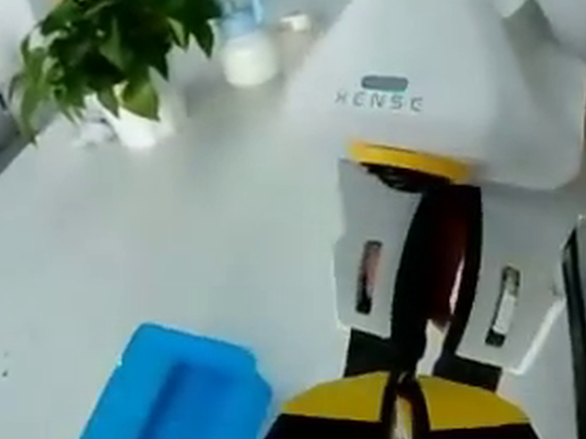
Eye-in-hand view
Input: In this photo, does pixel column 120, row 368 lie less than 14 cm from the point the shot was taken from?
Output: no
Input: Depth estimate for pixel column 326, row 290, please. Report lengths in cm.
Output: 39.7 cm
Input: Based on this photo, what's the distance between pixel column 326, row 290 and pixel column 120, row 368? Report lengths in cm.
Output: 19.7 cm
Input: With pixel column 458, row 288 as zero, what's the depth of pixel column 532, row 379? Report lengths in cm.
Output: 12.5 cm
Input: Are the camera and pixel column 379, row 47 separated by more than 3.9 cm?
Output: yes
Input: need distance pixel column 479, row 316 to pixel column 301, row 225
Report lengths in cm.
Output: 34.2 cm
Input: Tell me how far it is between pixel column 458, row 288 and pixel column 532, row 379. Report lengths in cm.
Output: 18.9 cm
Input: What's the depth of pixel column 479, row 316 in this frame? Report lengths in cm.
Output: 13.4 cm
